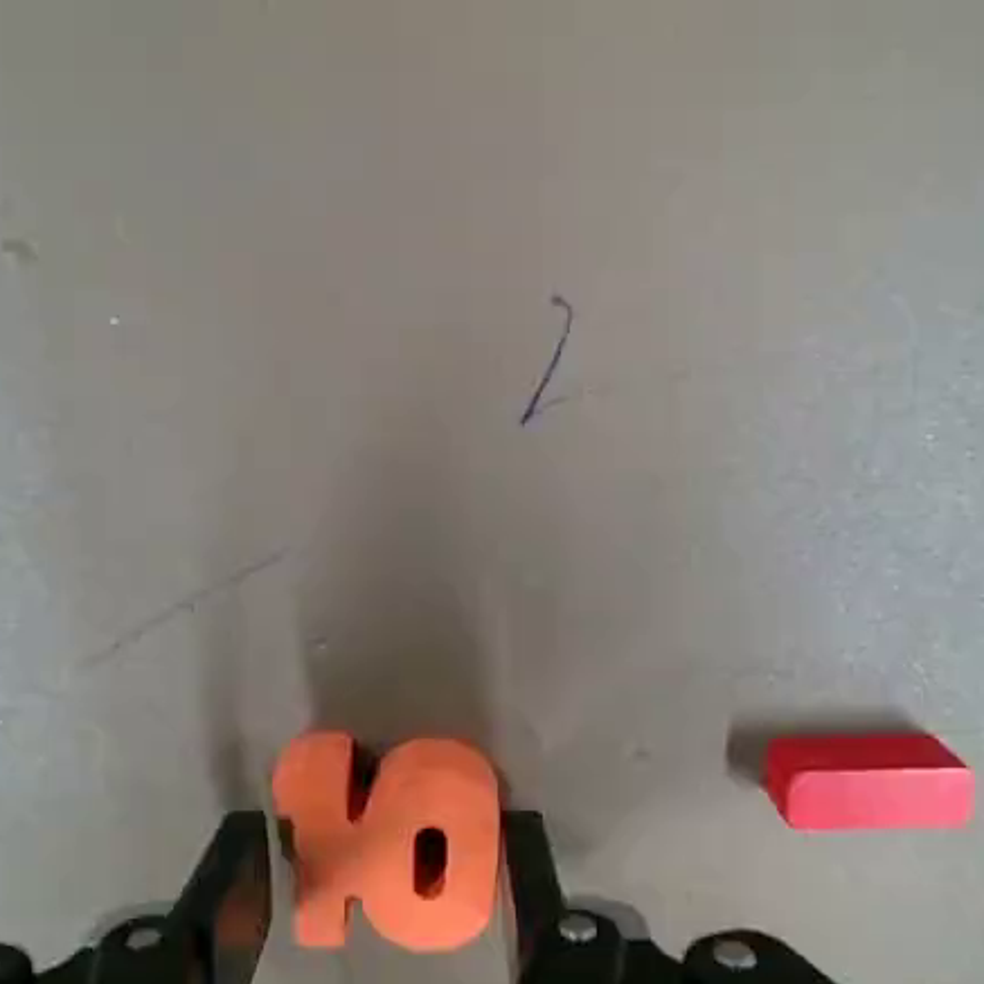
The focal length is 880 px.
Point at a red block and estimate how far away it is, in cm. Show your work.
Position in the image: (827, 782)
Edge pixels: (764, 782), (973, 782)
Span in pixels = 973 − 764 = 209 px
Real span ≈ 3.4 cm
Depth = focal length × real span ÷ span in pixels = 880 × 3.4 ÷ 209 = 14.3 cm
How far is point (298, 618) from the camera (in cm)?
15.3
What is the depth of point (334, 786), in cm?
15.0
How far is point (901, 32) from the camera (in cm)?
12.8
